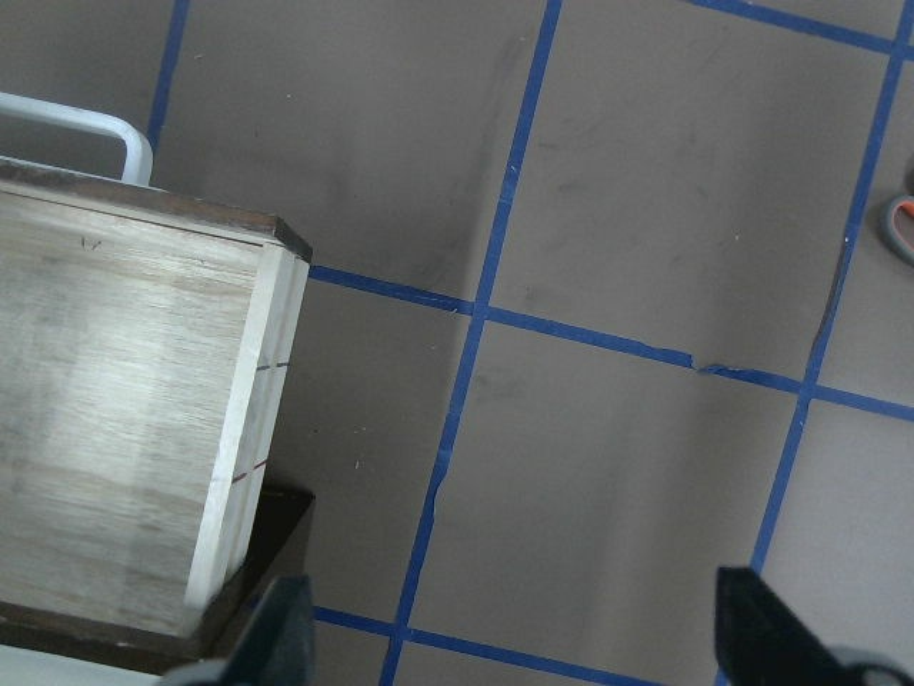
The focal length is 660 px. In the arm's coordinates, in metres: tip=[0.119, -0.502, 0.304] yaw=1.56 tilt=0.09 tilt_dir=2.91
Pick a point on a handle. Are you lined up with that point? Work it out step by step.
Handle: pixel (26, 107)
Going straight down, the gripper lands at: (473, 420)
Offset right in the image ≈ -0.209 m
Offset up in the image ≈ 0.170 m
Image right, in the arm's axes = (cos(yaw), sin(yaw)) = (cos(1.56), sin(1.56)) = (0.011, 1.000)
Image up, in the arm's axes = (-sin(yaw), cos(yaw)) = (-1.000, 0.011)
Move = offset right × image right + offset up × image up = -0.209 × (0.011, 1.000) + 0.170 × (-1.000, 0.011) = (-0.172, -0.207) m
Target = tip + move = (0.119, -0.502) + (-0.172, -0.207) = (-0.053, -0.709) m
Length of the move = √((-0.172)² + (-0.207)²) = 0.269 m
Lined up (within 0.02 m)? 0.269 ≥ 0.02, so no
